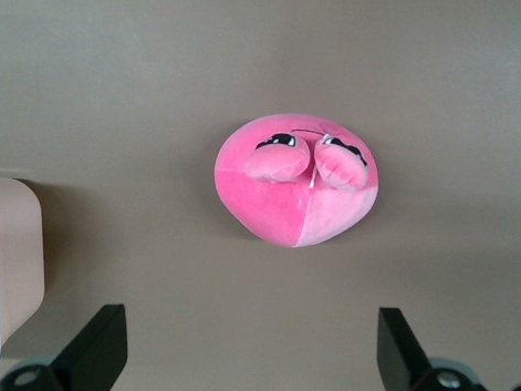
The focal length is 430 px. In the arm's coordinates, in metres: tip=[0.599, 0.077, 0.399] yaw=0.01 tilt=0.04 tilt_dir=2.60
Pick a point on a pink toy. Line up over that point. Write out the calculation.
Pink toy: at (295, 188)
Spot straight below the gripper: (280, 199)
Gap right in the picture ≈ 0.015 m
Gap up in the picture ≈ 0.011 m
Picture right, in the arm's axes = (cos(yaw), sin(yaw)) = (cos(0.01), sin(0.01)) = (1.000, 0.010)
Picture up, in the arm's axes = (-sin(yaw), cos(yaw)) = (-0.010, 1.000)
Move = gap right × picture right + gap up × picture up = 0.015 × (1.000, 0.010) + 0.011 × (-0.010, 1.000) = (0.015, 0.011) m
Target = tip + move = (0.599, 0.077) + (0.015, 0.011) = (0.614, 0.088) m
Distance to move = √(0.015² + 0.011²) = 0.019 m
Lined up before the move (within 0.02 m)? 0.019 < 0.02, so yes
